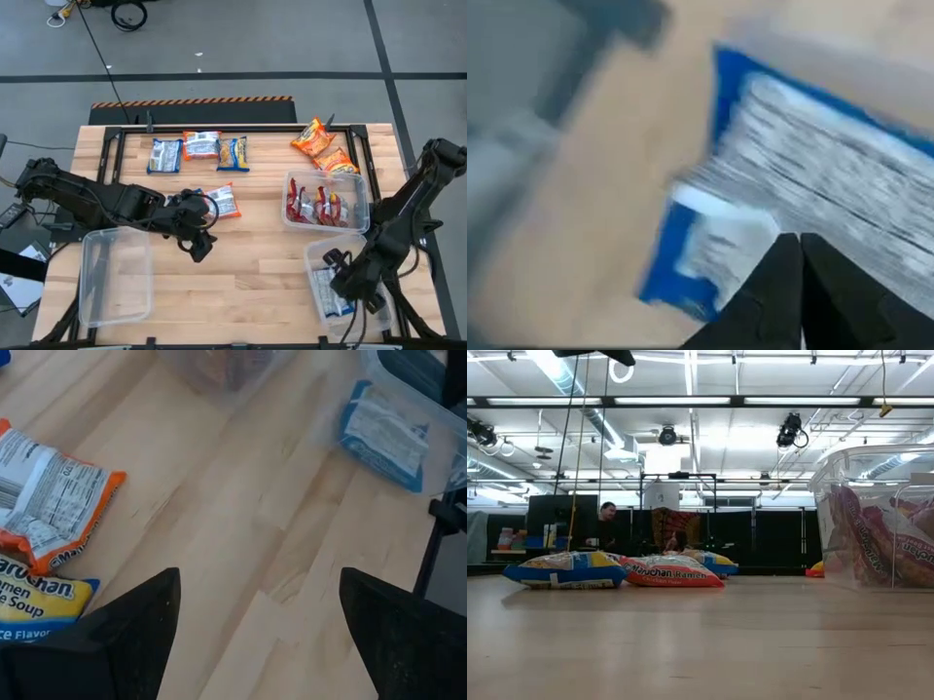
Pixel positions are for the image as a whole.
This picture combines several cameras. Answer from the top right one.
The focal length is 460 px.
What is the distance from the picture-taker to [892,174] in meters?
0.16

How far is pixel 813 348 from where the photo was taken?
86 millimetres

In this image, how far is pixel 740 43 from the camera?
206 millimetres

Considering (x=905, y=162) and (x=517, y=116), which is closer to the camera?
(x=905, y=162)

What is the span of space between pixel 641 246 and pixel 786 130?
0.09 meters

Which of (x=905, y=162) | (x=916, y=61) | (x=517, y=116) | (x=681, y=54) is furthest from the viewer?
(x=517, y=116)

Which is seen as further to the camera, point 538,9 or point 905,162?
point 538,9

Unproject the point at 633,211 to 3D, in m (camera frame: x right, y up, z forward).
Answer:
(-0.030, -0.017, 0.221)

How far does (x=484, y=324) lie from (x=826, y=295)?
22.0cm

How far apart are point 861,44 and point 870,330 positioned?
158mm

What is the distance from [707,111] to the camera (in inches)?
8.29

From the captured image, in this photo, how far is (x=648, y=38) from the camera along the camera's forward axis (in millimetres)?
220

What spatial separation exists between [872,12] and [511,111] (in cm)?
18.0

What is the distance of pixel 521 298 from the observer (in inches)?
9.40

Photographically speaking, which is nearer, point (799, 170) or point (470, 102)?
point (799, 170)

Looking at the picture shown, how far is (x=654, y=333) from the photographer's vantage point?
217 mm

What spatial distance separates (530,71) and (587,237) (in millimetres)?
88

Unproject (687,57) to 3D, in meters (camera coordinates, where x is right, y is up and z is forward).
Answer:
(-0.005, 0.055, 0.214)

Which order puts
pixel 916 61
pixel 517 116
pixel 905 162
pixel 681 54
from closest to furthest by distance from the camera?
pixel 905 162
pixel 916 61
pixel 681 54
pixel 517 116

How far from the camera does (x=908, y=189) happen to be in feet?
0.52

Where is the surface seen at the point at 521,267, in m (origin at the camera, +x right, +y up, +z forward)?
(-0.087, -0.046, 0.239)

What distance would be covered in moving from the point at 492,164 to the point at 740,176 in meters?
0.14

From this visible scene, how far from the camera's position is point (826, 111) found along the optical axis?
0.17 metres
